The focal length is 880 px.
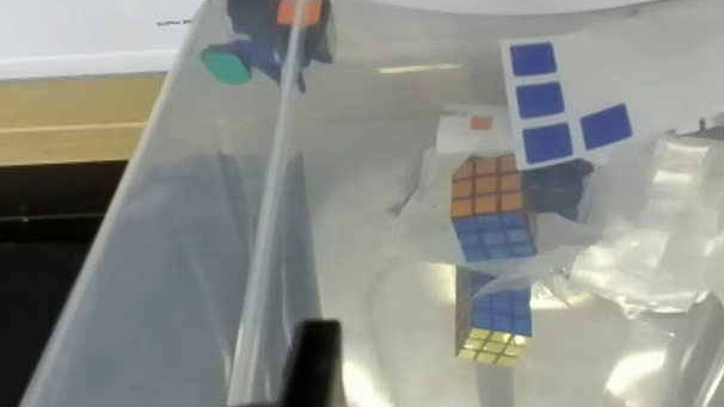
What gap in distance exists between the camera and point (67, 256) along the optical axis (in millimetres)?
430

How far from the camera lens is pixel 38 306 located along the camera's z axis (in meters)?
0.413

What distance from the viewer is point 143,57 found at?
0.464 m

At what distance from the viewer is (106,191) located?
1.438 feet

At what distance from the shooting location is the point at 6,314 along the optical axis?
16.24 inches

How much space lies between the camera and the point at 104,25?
0.485m
